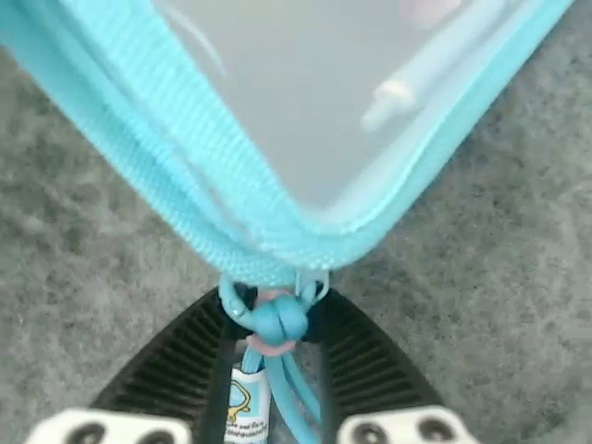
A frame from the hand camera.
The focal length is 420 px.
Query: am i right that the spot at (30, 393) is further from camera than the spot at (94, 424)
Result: yes
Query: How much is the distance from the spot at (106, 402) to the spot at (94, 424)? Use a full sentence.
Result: Going straight from the spot at (106, 402) to the spot at (94, 424) covers 0.006 m.
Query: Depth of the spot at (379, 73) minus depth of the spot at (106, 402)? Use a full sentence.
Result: The extra depth of the spot at (379, 73) over the spot at (106, 402) is 0.093 m.
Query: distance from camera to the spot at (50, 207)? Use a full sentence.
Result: Seen from the camera, the spot at (50, 207) lies at a depth of 0.152 m.
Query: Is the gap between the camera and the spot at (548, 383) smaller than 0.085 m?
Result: no
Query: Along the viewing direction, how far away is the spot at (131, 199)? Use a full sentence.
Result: The depth of the spot at (131, 199) is 0.155 m.
